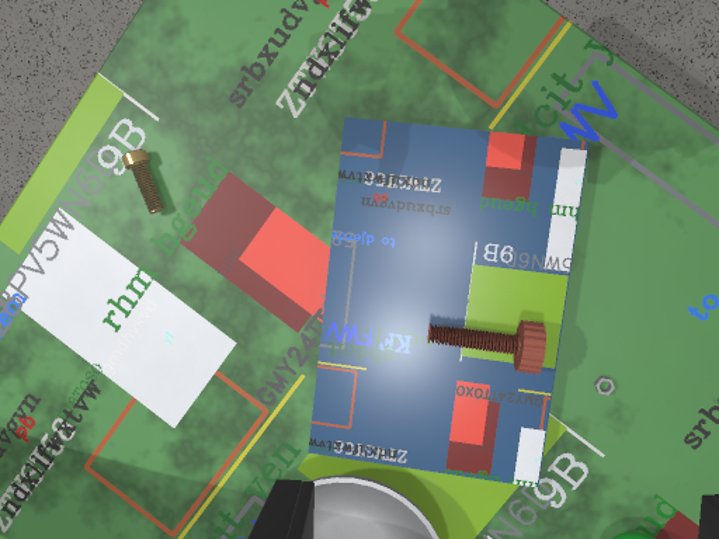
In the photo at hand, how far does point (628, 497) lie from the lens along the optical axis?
36.4 cm

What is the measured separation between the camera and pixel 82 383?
395mm

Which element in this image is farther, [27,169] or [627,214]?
[27,169]

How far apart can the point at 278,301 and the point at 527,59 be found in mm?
209

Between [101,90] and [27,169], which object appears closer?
[101,90]

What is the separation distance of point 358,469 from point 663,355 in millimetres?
199

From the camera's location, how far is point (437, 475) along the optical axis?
1.231ft

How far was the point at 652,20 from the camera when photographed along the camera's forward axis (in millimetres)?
930

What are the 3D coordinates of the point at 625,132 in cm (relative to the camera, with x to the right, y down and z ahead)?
(15.5, -8.0, 34.6)

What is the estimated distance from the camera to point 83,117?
0.38 meters

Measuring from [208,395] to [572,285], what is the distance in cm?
23.9

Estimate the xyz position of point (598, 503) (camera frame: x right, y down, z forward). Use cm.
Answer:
(14.8, 14.4, 36.6)

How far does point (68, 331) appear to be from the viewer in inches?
15.45

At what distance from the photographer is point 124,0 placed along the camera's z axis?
1012 mm

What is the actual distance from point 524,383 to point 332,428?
11.9 cm

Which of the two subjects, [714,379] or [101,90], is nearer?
[714,379]

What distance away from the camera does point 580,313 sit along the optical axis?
0.36 meters
